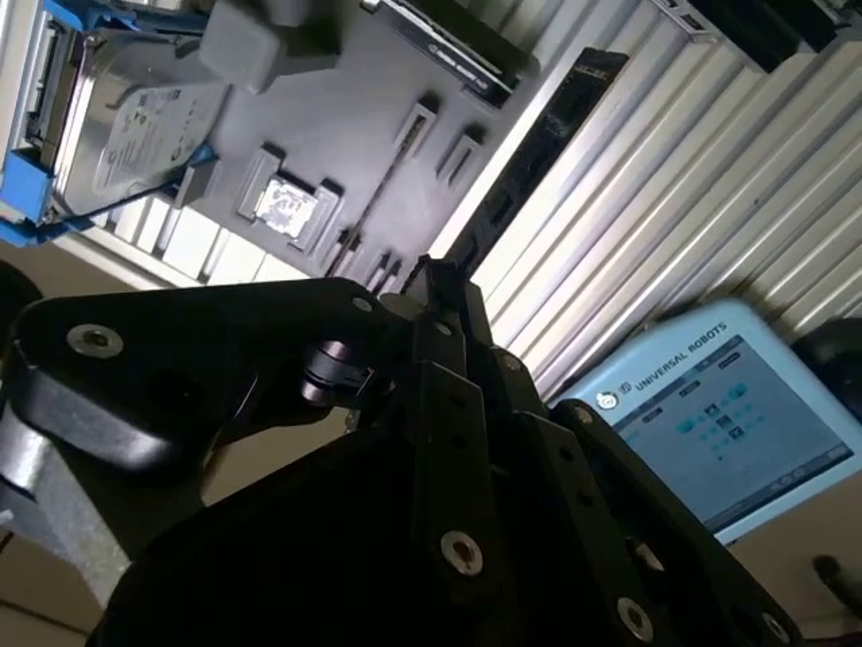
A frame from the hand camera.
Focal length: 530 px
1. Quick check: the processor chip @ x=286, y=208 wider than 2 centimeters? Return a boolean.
true
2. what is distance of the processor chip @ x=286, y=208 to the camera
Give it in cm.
about 38.2 centimeters
